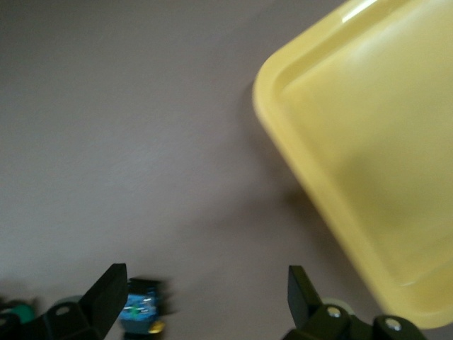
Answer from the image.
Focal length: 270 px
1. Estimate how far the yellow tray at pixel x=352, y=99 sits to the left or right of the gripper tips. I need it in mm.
121 millimeters right
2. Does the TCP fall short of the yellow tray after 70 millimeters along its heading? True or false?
true
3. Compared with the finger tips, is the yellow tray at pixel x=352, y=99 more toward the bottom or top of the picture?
top
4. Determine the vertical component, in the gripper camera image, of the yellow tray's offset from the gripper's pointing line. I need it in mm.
113 millimeters up
